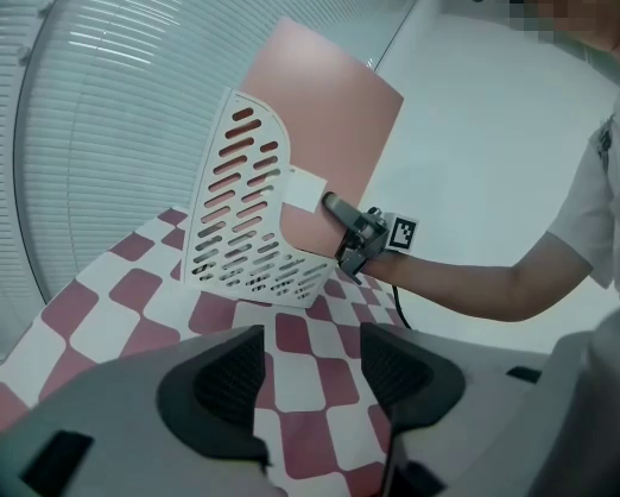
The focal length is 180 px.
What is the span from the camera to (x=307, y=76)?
0.20 m

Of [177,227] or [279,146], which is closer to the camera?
[279,146]

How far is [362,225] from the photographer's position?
303 millimetres

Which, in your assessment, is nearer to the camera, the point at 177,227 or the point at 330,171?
the point at 330,171

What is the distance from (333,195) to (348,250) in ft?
0.37

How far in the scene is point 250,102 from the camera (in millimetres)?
169

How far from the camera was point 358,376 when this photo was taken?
0.895 feet

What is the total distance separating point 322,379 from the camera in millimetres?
245

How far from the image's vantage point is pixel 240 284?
0.30m

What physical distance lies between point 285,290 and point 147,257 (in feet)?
0.91

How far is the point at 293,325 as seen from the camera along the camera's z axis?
0.32m

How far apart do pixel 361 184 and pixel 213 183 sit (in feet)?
0.76

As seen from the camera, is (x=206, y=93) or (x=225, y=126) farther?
(x=206, y=93)

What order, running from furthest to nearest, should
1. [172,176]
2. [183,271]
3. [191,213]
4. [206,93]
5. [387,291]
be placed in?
[387,291]
[172,176]
[206,93]
[183,271]
[191,213]

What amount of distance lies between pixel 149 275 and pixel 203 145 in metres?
0.39

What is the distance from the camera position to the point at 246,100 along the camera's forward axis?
167 millimetres

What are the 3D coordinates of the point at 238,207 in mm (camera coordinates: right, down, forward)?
(-99, -56, 233)

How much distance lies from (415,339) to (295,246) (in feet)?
0.81

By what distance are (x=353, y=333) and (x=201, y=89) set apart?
2.328 feet

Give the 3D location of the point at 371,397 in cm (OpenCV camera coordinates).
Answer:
(9.9, 24.9, 24.2)

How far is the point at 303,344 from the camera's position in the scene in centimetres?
29.2

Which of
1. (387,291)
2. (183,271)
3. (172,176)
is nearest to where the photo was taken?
(183,271)

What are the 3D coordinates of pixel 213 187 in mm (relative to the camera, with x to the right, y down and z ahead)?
(-129, -80, 215)
